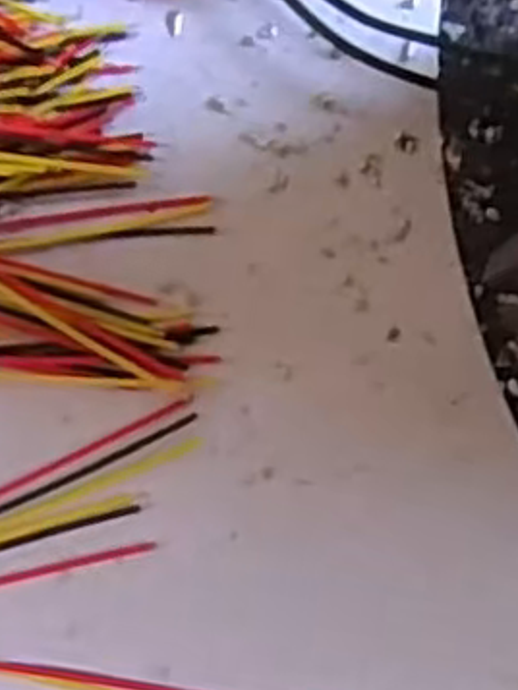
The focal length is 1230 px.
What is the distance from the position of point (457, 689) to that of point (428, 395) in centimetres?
3.6

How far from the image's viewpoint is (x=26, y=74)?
0.530 ft

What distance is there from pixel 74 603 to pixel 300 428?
3.6 centimetres

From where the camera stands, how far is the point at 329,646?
0.159 metres

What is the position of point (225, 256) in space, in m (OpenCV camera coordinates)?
(-0.005, -0.012, 0.164)

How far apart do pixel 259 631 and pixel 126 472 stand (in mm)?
26

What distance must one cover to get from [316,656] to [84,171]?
0.069 metres

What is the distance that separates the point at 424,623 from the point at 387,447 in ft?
0.072

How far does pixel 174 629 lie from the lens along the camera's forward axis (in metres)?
0.159

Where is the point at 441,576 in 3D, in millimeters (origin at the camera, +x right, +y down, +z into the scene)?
(23, 29, 160)

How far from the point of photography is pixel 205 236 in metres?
0.165

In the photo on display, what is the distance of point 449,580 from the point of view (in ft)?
0.524

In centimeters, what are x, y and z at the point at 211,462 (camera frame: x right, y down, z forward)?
(-0.6, 1.5, 16.1)

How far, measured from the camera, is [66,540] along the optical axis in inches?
6.33

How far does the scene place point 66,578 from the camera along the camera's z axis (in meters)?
0.161

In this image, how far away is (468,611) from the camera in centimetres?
15.9

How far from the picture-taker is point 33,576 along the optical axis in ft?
0.526

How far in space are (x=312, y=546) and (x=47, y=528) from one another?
0.111ft
